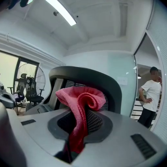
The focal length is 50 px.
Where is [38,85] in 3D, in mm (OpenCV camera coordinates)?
(-1357, 83, 1142)

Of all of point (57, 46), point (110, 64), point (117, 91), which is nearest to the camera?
point (117, 91)

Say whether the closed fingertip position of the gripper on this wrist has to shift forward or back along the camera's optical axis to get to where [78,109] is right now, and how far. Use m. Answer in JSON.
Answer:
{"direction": "back", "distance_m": 0.033}

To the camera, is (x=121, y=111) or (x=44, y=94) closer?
(x=121, y=111)

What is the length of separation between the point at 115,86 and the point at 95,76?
47 millimetres

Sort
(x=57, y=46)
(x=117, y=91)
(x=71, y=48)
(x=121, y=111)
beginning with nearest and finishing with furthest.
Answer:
(x=117, y=91)
(x=121, y=111)
(x=57, y=46)
(x=71, y=48)

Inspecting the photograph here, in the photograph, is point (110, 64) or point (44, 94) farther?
point (44, 94)

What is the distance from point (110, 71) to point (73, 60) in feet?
5.210

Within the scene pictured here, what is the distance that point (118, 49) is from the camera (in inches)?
51.12

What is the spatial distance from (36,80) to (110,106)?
1.793 meters

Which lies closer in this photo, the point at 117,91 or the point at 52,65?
the point at 117,91

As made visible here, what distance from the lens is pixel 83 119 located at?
0.245 ft

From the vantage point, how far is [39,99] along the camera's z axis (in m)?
1.265

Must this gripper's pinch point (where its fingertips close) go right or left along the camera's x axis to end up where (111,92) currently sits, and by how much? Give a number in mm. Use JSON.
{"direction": "right", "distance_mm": 66}

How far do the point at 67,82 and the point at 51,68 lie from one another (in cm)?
274.6

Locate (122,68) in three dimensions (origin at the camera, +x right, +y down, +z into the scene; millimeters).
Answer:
(1146, -427, 1192)

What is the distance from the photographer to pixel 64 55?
248.4 centimetres

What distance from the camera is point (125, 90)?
1.113m

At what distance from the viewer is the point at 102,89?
103 millimetres

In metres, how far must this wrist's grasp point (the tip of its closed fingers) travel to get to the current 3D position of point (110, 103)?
0.077

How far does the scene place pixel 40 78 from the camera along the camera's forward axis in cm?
108.1

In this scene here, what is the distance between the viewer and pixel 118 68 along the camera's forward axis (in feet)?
4.102

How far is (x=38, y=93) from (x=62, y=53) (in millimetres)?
2305

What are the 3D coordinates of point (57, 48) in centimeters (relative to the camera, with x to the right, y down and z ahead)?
(-134.3, -180.9, 203.3)

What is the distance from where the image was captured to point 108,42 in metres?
1.500

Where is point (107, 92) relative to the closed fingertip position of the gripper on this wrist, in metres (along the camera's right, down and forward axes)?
(0.057, -0.032, -0.017)

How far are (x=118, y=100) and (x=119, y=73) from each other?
59.83 inches
